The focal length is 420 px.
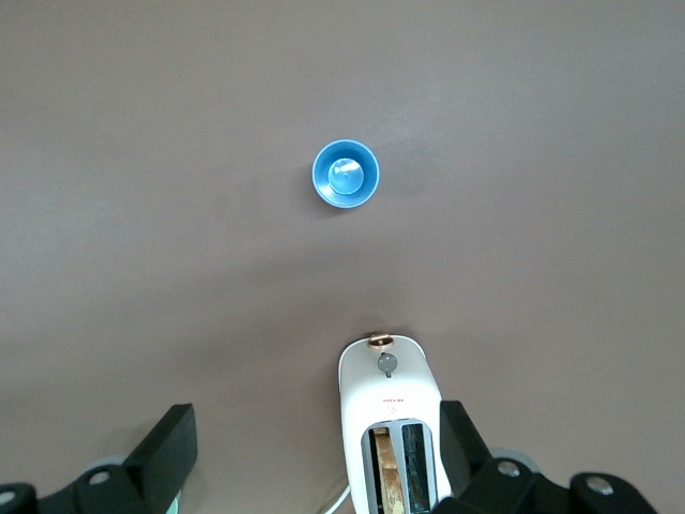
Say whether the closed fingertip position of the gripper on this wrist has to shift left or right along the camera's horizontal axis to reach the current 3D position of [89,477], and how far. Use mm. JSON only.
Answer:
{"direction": "left", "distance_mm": 54}

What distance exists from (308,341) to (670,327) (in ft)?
1.850

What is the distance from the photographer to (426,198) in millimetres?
610

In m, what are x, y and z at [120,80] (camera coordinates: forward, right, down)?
(0.587, -0.322, -0.254)

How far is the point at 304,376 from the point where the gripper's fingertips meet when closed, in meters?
0.520

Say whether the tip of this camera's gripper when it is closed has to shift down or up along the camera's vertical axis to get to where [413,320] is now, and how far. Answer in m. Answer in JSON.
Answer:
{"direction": "down", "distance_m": 0.036}

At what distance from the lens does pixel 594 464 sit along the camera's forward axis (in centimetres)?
68.3

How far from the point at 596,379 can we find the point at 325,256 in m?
0.475

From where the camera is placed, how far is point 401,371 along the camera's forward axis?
523mm

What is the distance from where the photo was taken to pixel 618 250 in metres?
0.617

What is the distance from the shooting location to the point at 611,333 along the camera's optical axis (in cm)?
64.2

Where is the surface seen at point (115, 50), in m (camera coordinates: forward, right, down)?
(0.580, -0.326, -0.294)

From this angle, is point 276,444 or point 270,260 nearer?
point 270,260

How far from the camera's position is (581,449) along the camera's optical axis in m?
0.678

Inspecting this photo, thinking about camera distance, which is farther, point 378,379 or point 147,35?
point 147,35

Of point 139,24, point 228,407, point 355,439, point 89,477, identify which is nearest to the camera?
point 89,477

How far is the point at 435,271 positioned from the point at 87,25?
608 mm

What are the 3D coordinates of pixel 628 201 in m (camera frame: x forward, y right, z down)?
(0.604, 0.417, -0.084)

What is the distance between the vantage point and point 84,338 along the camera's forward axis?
0.664m

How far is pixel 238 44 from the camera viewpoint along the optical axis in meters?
0.575

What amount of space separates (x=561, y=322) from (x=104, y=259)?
717 mm

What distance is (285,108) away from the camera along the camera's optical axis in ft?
1.941

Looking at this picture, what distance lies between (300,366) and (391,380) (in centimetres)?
20.3

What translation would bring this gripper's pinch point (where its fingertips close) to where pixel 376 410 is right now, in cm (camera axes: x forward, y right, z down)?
(32.1, 4.7, 11.8)

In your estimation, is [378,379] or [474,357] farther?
[474,357]

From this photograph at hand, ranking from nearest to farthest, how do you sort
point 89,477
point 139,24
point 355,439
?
point 89,477 < point 355,439 < point 139,24

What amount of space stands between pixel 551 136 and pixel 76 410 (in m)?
0.862
